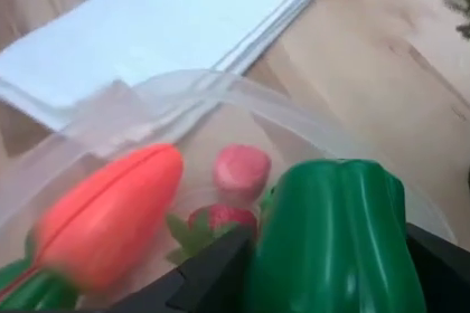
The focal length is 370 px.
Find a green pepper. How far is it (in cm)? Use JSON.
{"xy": [336, 267], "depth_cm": 7.5}
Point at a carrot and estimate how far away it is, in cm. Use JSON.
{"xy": [105, 228], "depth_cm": 13.8}
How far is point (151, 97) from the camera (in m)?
0.19
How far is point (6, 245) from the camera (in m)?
0.17
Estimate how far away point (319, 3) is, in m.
0.28
